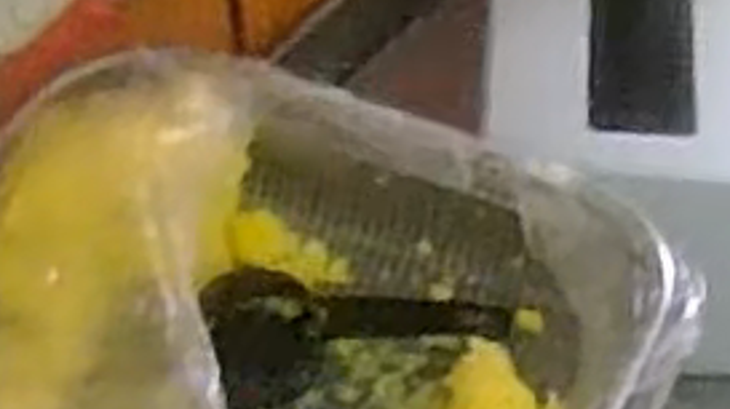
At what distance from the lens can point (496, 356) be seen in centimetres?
63.5

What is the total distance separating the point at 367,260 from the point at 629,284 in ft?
0.388

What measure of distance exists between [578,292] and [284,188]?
138 millimetres

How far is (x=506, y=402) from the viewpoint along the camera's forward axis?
0.616 meters

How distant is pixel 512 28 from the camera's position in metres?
0.740

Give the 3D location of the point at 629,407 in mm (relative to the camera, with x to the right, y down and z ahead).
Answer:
(98, 75, 573)

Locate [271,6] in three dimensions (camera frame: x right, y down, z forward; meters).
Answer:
(-0.054, -0.114, 0.922)

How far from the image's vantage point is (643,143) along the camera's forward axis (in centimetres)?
70.1

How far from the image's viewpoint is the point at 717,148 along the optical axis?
703 millimetres

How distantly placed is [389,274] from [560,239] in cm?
8.5

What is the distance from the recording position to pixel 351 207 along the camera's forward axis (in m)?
0.669

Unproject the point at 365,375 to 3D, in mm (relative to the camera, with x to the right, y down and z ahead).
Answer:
(0, 72, 656)

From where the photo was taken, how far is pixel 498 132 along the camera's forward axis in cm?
71.3

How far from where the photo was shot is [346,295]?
2.196ft

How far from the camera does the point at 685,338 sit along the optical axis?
0.594m
